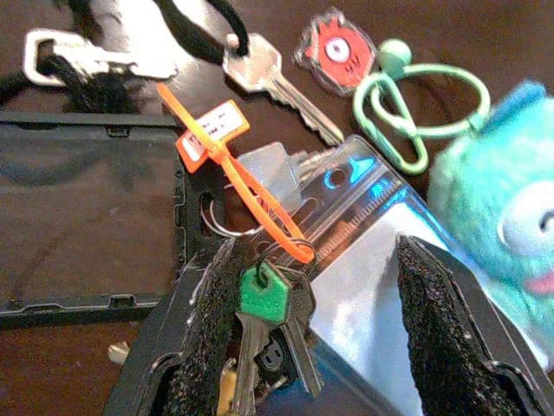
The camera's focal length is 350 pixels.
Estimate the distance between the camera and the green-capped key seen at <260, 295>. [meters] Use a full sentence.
The estimated depth of the green-capped key seen at <260, 295> from the camera is 0.11 meters.
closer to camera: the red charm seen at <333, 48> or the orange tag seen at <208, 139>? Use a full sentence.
Of the red charm seen at <333, 48> and the orange tag seen at <208, 139>, the one in front from the camera's view is the orange tag.
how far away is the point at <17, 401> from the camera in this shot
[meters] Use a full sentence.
The image puts the point at <17, 401> at a depth of 0.12 meters.
